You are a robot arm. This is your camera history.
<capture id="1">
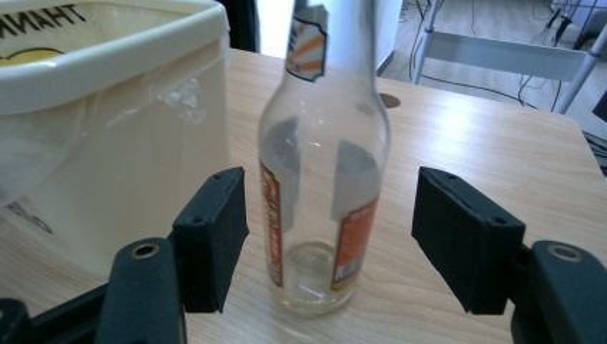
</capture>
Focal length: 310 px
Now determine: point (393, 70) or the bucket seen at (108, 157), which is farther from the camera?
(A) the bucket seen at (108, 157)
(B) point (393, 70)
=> (B)
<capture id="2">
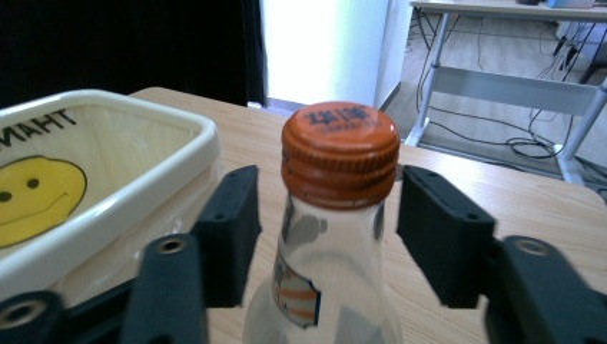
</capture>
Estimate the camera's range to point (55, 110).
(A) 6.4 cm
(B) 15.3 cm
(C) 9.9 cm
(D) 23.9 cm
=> (D)
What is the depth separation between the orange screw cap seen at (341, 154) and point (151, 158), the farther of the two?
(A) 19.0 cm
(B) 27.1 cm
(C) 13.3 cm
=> (A)
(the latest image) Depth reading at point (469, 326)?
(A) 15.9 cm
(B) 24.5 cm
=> (B)
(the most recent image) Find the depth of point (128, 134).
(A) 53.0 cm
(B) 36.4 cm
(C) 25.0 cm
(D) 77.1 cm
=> (C)
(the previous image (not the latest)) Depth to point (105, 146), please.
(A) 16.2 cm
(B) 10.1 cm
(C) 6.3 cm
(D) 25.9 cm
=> (A)
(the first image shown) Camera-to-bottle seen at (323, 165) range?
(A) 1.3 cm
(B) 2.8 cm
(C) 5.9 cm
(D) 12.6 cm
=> (D)
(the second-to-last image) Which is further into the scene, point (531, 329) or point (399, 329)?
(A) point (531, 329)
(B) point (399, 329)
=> (B)
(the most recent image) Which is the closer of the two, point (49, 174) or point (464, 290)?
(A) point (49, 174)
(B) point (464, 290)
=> (B)
